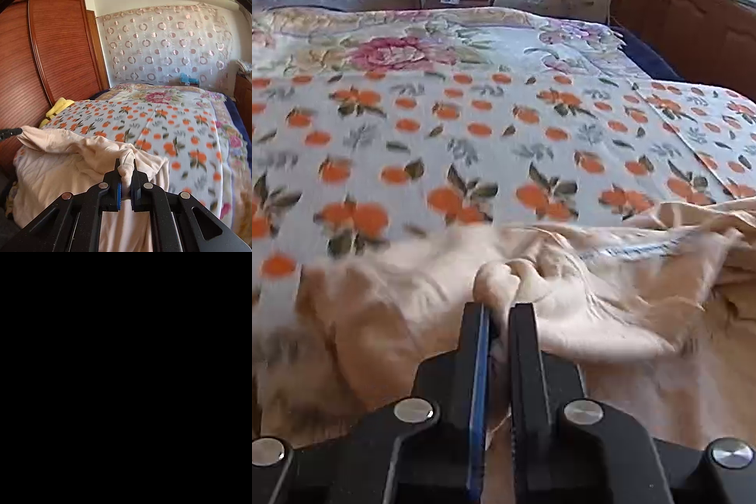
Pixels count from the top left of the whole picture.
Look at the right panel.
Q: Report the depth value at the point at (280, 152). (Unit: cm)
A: 31.1 cm
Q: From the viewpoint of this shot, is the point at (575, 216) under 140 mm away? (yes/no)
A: no
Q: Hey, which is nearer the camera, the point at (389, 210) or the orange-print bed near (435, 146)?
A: the point at (389, 210)
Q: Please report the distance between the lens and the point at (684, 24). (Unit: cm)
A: 169.4 cm
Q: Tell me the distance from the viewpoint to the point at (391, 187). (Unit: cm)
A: 30.7 cm
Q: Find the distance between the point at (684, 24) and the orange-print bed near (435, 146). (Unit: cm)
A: 177.1 cm
